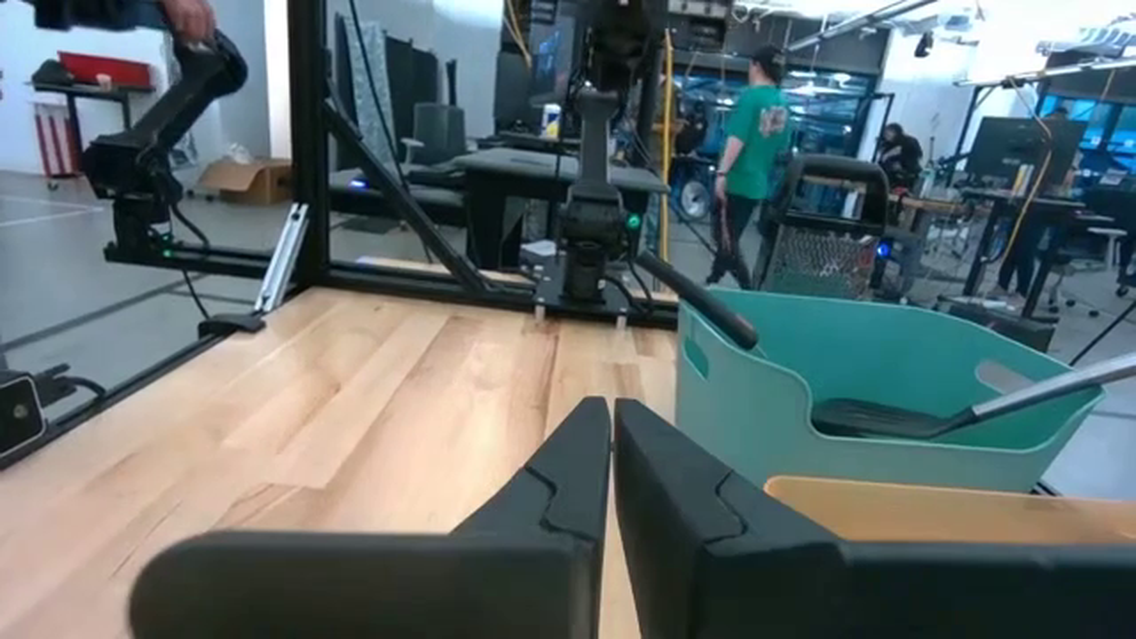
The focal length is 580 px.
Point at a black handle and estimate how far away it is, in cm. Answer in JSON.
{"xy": [668, 276], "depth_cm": 47.3}
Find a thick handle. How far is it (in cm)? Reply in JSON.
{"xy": [1113, 370], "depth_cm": 37.6}
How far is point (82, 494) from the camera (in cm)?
34.8
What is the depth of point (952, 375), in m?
0.501
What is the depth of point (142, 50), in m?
5.293
